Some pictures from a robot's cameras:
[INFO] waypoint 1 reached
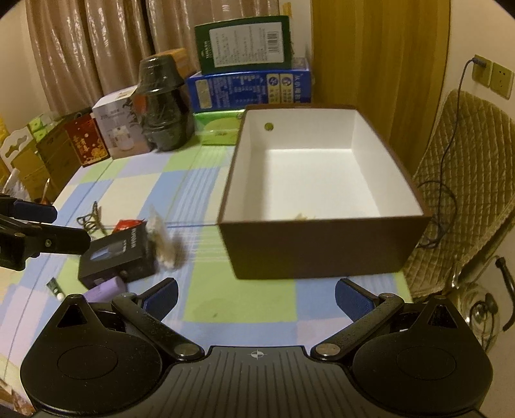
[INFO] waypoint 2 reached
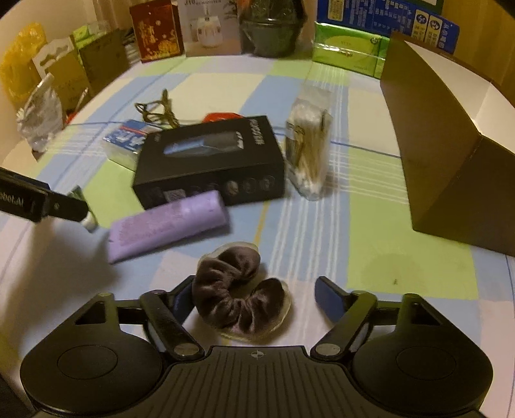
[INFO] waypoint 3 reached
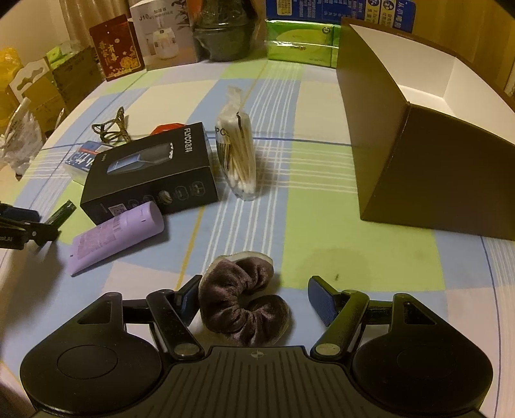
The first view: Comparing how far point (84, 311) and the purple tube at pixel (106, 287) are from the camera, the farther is the purple tube at pixel (106, 287).
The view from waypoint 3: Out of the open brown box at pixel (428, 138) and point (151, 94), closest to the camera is the open brown box at pixel (428, 138).
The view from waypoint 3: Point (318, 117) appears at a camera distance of 29.4 cm.
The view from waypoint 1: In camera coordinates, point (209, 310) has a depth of 30.2 cm.
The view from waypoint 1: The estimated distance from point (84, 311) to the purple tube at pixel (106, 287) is 29.5 cm.
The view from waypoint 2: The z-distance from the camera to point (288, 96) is 32.5 cm.
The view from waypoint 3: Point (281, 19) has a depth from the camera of 33.9 cm.
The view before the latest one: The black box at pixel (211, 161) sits 18.6 cm from the camera.
